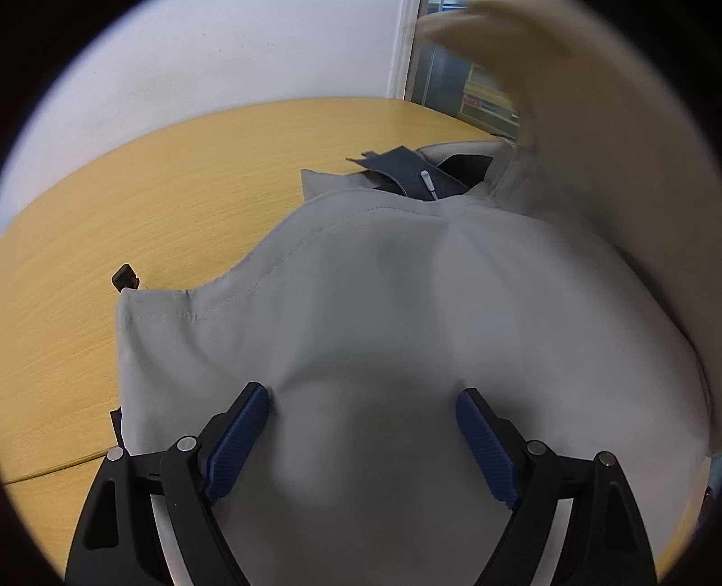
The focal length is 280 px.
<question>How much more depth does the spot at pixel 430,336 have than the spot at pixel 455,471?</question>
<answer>Around 2.0 inches.</answer>
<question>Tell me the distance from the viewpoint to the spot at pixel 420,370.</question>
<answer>Around 5.7 inches.</answer>
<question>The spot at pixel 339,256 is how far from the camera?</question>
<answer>Around 6.9 inches.</answer>
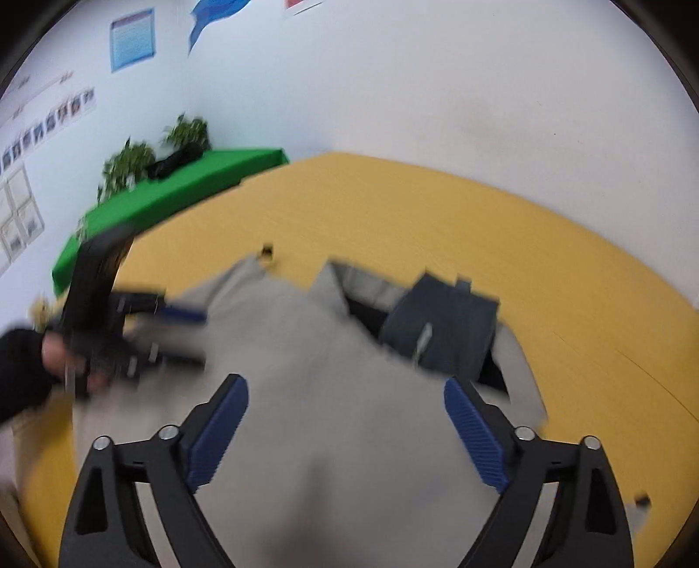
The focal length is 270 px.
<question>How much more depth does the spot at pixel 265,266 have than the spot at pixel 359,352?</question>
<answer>Around 4.5 inches.</answer>
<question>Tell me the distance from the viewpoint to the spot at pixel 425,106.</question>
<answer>Around 20.3 inches.</answer>
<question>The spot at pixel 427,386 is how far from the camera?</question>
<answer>Around 7.3 inches.</answer>
